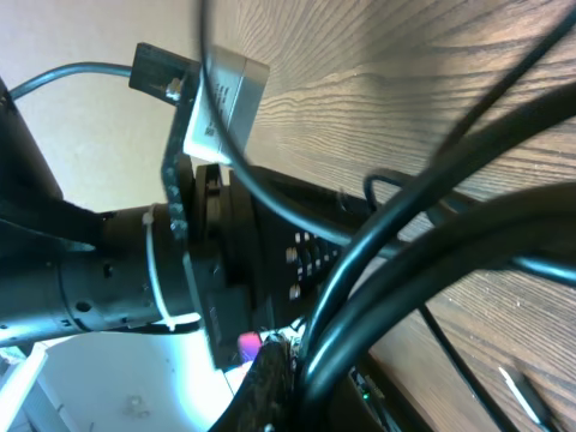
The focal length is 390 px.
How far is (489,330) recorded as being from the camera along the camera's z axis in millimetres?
222

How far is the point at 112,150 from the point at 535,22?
87.6 centimetres

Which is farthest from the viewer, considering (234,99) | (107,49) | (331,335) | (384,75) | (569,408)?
(107,49)

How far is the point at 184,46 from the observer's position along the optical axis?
0.852 meters

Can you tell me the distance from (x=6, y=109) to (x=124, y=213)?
0.196 feet

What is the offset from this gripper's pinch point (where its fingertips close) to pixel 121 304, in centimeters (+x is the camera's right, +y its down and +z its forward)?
(-7.7, 0.4, 7.7)

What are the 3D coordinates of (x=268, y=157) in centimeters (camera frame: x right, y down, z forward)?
(-3.4, -10.3, 69.3)

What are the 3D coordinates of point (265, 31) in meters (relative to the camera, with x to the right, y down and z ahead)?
(-0.024, -0.205, 0.434)

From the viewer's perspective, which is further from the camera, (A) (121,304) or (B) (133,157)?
(B) (133,157)

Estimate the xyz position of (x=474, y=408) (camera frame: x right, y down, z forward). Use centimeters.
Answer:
(13.6, 14.0, 27.5)

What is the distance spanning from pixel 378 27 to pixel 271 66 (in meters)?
0.261

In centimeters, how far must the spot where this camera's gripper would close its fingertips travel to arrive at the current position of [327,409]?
3.3

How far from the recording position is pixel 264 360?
7.5cm

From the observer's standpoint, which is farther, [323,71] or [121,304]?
[323,71]

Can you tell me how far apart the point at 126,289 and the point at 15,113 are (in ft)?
0.259

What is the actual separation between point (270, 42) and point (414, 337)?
1.121 feet

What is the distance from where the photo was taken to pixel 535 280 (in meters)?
0.171

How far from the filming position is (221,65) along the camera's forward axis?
14.9 centimetres

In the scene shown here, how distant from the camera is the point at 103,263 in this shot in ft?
0.557

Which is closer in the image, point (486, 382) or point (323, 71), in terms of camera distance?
point (486, 382)

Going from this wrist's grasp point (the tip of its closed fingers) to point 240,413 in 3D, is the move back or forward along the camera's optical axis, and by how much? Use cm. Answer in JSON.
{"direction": "back", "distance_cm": 3.5}

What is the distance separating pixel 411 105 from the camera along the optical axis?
218 millimetres

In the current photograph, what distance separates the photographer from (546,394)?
0.633 feet

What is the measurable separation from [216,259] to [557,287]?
0.145m

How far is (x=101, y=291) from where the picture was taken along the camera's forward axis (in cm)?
16.9

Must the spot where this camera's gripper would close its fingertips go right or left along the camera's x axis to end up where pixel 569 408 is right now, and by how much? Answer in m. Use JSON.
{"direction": "right", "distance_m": 0.131}

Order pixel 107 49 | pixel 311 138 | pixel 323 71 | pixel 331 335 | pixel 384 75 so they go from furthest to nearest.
pixel 107 49, pixel 311 138, pixel 323 71, pixel 384 75, pixel 331 335
